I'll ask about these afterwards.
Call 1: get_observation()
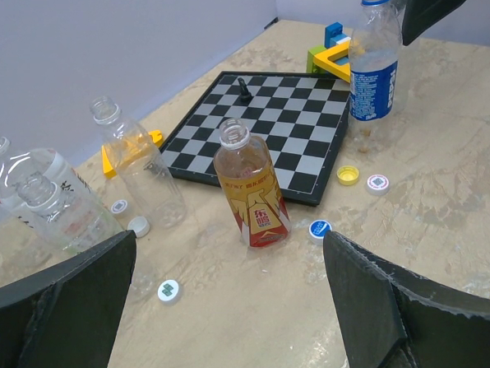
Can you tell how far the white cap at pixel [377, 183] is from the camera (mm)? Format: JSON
{"answer_mm": 445}
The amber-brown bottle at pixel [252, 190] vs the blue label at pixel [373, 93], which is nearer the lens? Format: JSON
{"answer": "amber-brown bottle"}
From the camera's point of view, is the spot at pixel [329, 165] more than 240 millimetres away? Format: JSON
{"answer": true}
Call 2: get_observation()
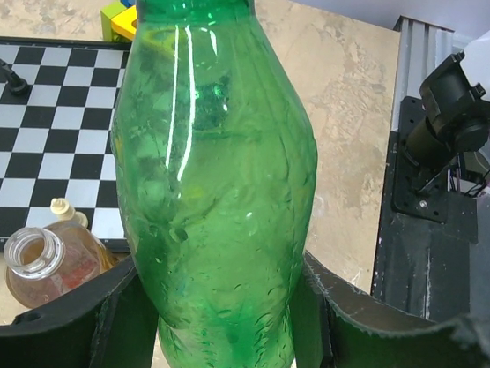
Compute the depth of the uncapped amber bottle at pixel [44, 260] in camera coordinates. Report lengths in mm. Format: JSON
{"answer_mm": 206}
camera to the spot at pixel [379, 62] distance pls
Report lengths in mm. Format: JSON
{"answer_mm": 576}
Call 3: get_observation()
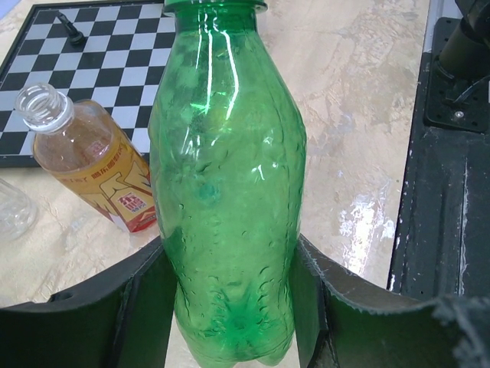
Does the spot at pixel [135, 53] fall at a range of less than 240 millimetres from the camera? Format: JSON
{"answer": false}
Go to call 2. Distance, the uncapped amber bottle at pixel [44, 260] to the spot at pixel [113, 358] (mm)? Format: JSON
{"answer_mm": 152}
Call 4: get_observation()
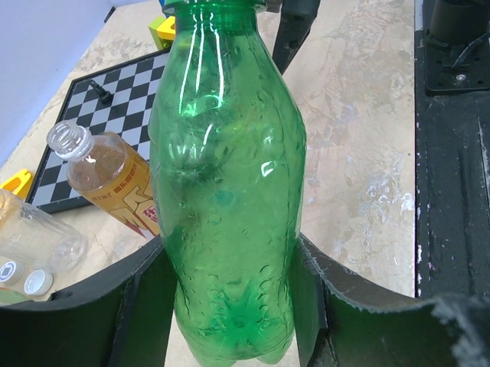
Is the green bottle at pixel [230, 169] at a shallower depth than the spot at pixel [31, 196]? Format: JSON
{"answer": true}
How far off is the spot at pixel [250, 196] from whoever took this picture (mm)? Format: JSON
{"answer_mm": 91}
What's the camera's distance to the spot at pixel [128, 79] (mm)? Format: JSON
{"answer_mm": 548}
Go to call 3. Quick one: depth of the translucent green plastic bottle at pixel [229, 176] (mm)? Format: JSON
{"answer_mm": 88}
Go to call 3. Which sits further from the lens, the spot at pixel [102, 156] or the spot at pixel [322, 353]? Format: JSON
{"answer": "spot at pixel [102, 156]"}
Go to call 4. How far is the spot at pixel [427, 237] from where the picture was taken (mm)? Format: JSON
{"answer_mm": 287}
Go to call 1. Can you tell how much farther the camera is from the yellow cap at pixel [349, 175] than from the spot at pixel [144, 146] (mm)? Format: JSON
{"answer_mm": 76}
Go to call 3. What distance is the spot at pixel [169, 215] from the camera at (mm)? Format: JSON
{"answer_mm": 98}
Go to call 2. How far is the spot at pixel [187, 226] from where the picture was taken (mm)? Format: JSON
{"answer_mm": 78}
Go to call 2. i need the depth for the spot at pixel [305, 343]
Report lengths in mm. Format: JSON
{"answer_mm": 98}
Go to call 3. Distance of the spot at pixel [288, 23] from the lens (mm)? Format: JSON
{"answer_mm": 473}
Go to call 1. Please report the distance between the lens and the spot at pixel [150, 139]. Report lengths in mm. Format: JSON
{"answer_mm": 412}
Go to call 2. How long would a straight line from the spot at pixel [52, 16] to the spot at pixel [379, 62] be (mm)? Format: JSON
{"answer_mm": 537}
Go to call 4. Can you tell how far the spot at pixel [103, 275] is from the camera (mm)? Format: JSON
{"answer_mm": 88}
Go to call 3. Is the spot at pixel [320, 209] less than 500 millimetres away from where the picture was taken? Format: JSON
{"answer": true}
